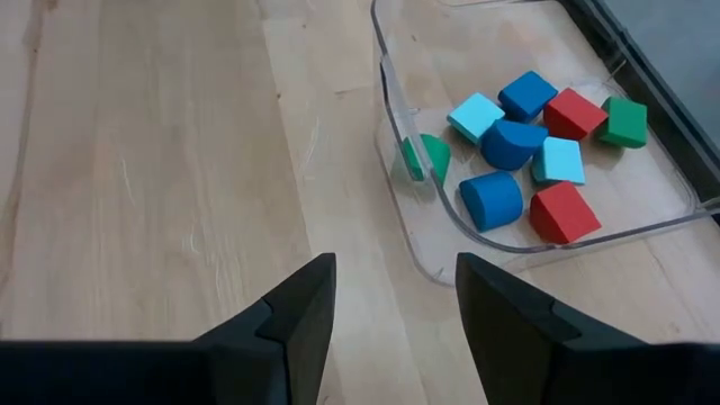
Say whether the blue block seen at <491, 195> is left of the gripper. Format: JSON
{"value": false}
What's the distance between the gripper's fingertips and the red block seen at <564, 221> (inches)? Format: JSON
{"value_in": 7.0}
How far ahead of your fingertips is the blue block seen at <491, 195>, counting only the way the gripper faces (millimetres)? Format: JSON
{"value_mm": 137}
